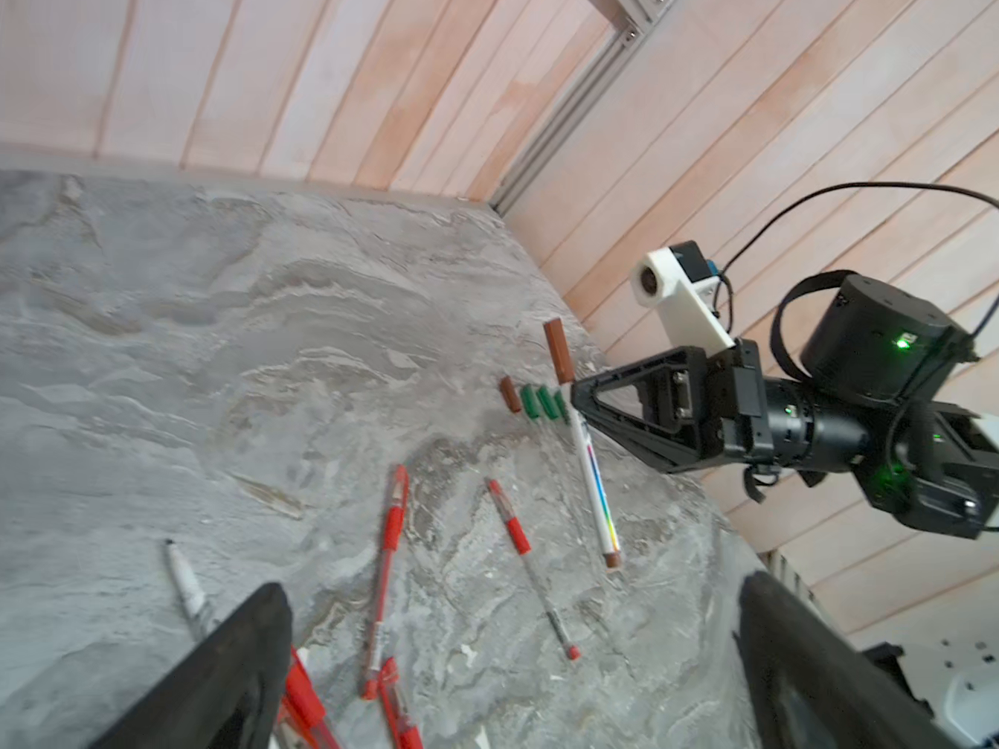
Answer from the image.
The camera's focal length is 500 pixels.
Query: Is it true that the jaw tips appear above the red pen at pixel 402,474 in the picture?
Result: No
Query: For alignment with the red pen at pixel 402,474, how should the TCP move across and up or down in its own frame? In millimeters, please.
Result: Left: 88 millimeters, down: 194 millimeters
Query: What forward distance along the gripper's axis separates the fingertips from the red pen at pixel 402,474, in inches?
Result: ~9.2 inches
